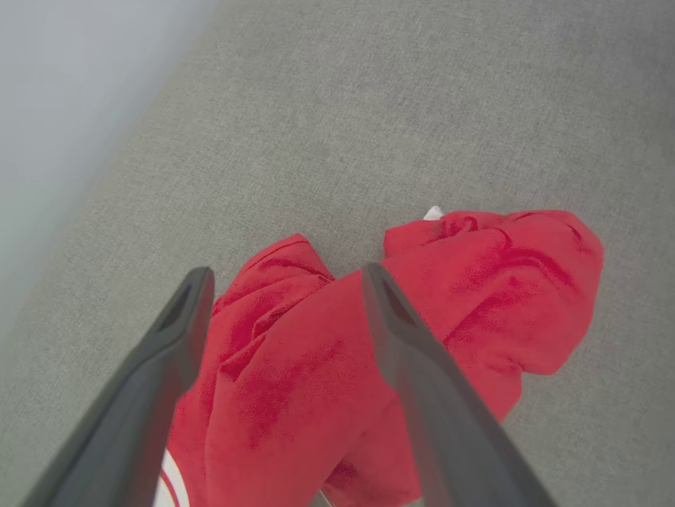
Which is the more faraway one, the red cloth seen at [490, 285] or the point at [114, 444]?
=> red cloth seen at [490, 285]
